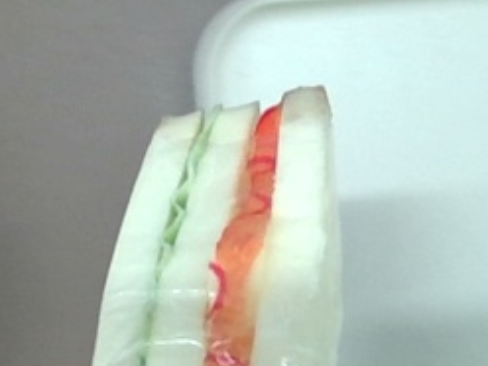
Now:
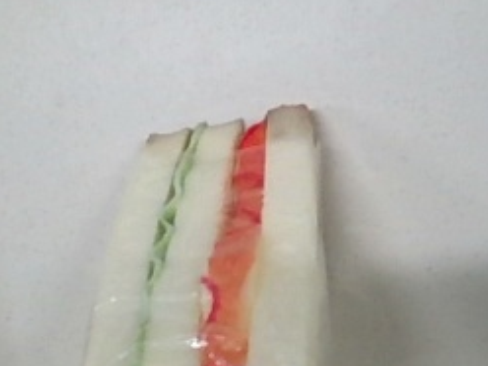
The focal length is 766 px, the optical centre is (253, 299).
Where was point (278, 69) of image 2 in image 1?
[454, 100]
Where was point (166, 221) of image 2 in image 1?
moved
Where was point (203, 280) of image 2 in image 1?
moved
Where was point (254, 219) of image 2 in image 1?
moved
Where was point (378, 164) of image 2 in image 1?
out of view
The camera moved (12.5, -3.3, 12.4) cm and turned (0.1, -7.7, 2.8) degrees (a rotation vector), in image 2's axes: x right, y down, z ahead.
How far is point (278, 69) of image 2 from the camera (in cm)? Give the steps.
Match in image 1: (454, 100)
Lens distortion: small
With the camera's turn undone = (454, 100) rotated by (-0.1, 7.7, -2.8) degrees = (558, 80)
Shift in x = 558 - 278 = 280 px
Pixels from centre = 558 - 253 = 305 px
Depth = (focal length · move right - pixels from centre · move ahead) / shift = (766 · 12.5 - 305 · 12.4) / 280 = (9575 - 3782) / 280 = 5793 / 280 = 20.7 cm
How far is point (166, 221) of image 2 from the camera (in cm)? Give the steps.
Match in image 1: it moved, so can't triangulate
Depth ≈ 16.8 cm
